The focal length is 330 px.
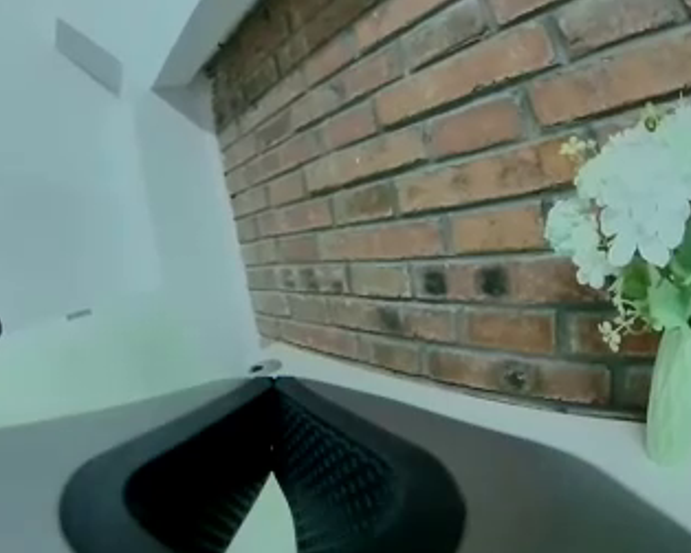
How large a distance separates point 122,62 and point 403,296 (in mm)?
797

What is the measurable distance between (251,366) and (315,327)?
0.15m

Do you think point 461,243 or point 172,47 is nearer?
point 461,243

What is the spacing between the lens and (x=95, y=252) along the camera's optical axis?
0.63m

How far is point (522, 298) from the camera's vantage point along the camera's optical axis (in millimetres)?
363

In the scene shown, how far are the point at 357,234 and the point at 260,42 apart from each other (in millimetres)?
420

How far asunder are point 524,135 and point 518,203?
0.07 metres

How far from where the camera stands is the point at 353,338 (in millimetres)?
572

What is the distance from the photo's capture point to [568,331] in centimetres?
33.6

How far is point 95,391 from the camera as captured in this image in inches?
24.31

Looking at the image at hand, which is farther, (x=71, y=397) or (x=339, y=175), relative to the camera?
(x=71, y=397)

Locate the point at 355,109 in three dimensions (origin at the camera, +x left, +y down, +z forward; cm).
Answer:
(-2.1, -23.7, 43.9)

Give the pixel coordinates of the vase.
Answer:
(681, 395)

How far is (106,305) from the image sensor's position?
0.66 m

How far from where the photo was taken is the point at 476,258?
0.39 meters

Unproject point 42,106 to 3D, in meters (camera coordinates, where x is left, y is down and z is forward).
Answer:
(0.707, -0.384, 0.511)

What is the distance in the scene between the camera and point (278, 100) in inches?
21.15
